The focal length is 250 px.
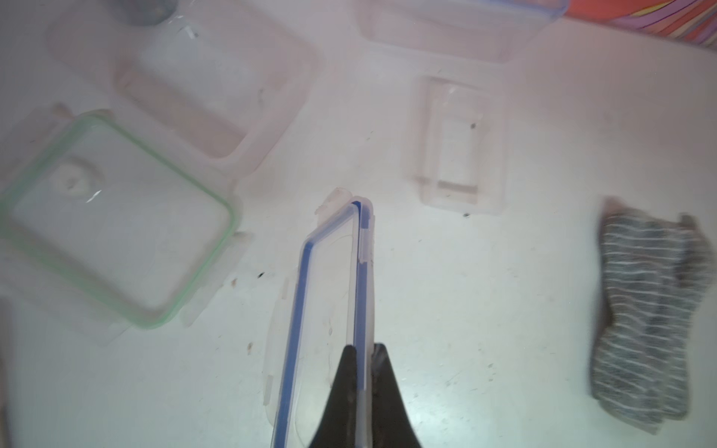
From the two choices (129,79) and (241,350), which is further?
(129,79)

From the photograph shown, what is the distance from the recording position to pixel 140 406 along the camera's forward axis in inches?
9.13

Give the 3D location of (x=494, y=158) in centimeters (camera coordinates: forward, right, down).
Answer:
(33.5, 18.0, -7.8)

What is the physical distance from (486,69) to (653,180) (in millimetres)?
295

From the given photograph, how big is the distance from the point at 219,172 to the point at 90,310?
0.557 feet

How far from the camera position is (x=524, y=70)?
1.206ft

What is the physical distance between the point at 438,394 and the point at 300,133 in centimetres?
32.0

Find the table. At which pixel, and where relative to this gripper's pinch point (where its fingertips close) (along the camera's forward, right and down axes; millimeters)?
(484, 310), offset (204, 149, 50)

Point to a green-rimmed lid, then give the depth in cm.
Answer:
(116,217), 25.4 cm

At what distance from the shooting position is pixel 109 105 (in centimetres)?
27.1

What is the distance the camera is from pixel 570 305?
317 millimetres

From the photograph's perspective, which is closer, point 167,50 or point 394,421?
point 394,421

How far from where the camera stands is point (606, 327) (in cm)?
31.9

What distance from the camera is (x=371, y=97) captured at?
32.1 centimetres

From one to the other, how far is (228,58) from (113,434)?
1.239ft

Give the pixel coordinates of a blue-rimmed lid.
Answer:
(330, 294)

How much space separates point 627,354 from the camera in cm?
28.5

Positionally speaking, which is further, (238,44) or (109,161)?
(238,44)

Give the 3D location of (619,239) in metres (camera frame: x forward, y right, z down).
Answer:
(0.328, 0.341, 0.023)

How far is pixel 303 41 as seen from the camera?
12.58 inches
